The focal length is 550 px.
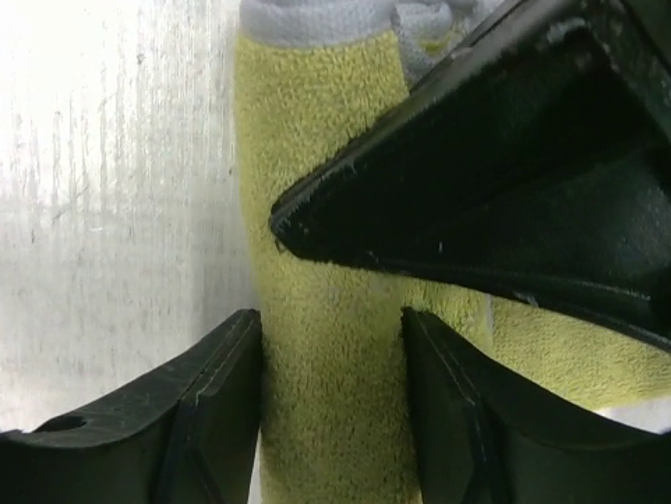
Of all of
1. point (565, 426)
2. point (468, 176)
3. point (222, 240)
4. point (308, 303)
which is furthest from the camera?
point (222, 240)

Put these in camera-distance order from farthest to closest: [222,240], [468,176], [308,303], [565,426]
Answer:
[222,240], [308,303], [468,176], [565,426]

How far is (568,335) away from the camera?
0.543ft

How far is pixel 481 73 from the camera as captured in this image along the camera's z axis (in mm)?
89

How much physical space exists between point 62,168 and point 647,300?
0.458ft

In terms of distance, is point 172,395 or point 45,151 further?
point 45,151

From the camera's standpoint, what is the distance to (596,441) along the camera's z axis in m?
0.06

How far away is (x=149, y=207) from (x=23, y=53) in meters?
0.05

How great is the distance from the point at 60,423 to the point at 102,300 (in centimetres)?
8.1

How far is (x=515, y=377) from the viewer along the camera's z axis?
3.75 inches

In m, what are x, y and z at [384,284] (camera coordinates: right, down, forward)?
(0.011, 0.007, 0.129)

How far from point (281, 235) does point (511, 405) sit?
0.209ft

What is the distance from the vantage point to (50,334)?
0.15m

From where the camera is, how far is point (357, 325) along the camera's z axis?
0.13m

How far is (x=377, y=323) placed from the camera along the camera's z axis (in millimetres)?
128

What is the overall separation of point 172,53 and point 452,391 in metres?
0.11

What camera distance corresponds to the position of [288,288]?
127 millimetres

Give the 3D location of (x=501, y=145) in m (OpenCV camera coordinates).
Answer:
(0.029, -0.019, 0.097)

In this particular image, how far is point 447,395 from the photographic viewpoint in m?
0.10

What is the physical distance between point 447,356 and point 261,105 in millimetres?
67

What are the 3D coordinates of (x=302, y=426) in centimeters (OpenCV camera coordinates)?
(-0.8, 4.0, 12.8)

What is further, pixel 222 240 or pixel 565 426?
pixel 222 240

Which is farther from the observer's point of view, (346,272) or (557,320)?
(557,320)
